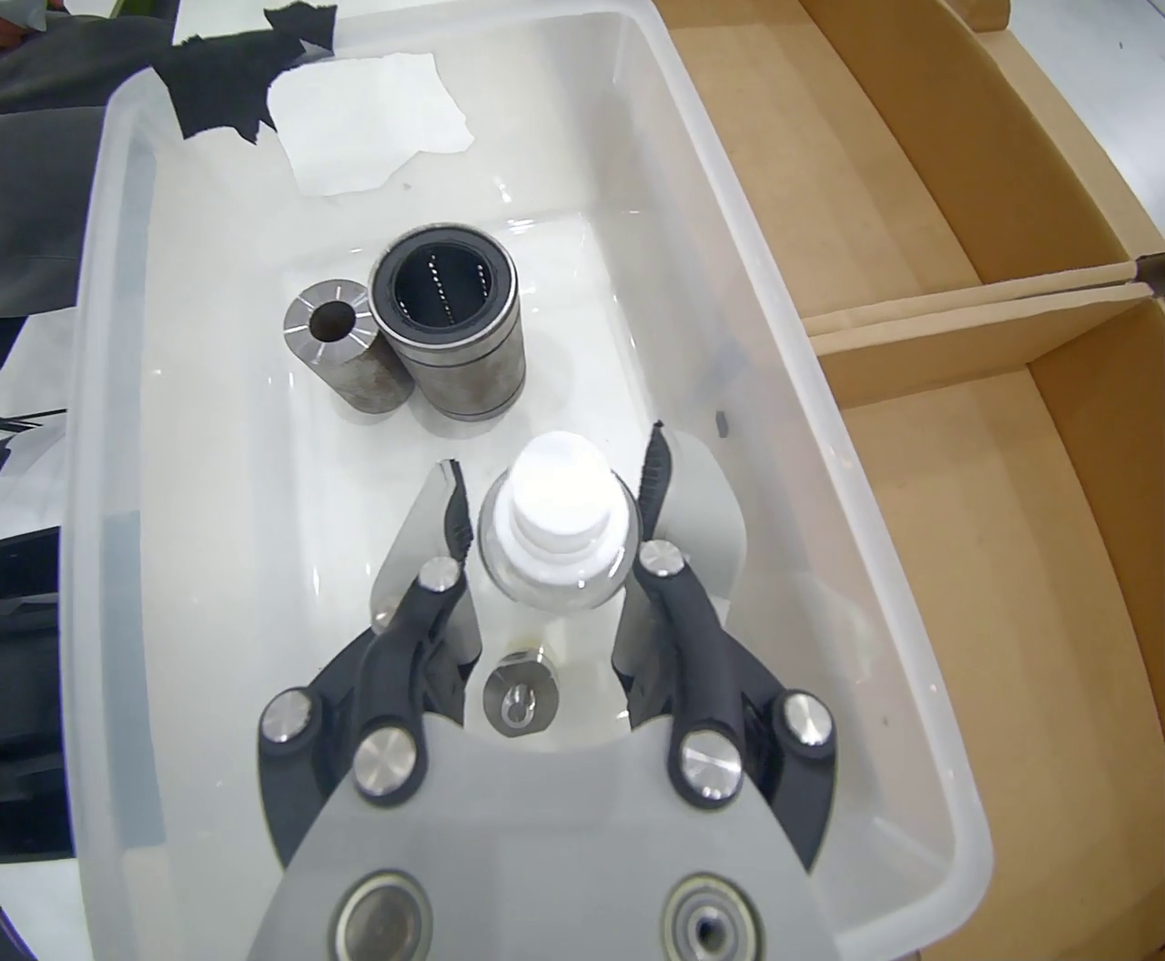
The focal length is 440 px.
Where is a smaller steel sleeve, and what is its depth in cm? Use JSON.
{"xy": [341, 350], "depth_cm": 16.3}
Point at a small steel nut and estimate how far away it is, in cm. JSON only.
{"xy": [518, 699], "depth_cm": 13.8}
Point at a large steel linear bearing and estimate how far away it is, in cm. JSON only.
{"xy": [450, 331], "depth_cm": 14.5}
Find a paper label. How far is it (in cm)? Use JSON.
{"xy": [364, 119], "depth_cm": 17.1}
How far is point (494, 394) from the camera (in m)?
0.187
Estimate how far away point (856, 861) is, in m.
0.102
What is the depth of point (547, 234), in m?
0.237
